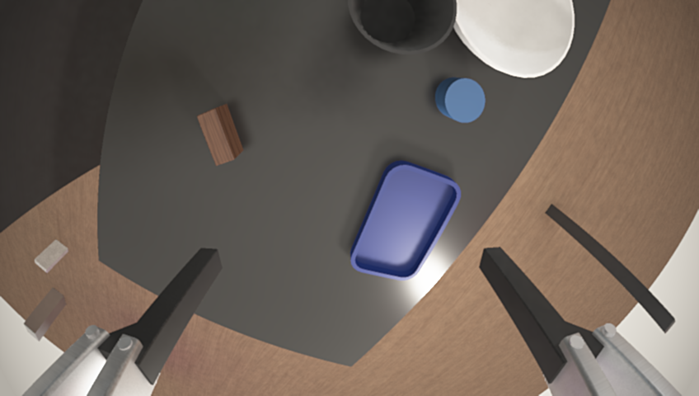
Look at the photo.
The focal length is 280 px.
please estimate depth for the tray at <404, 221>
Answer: roughly 0.357 m
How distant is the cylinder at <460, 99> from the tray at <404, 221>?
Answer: roughly 0.166 m
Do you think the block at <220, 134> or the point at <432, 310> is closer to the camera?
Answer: the block at <220, 134>
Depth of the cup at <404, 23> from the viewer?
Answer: roughly 0.254 m
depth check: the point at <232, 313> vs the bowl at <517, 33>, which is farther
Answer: the point at <232, 313>
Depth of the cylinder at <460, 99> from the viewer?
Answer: roughly 0.266 m
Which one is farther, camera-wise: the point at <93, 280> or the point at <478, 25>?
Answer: the point at <93, 280>
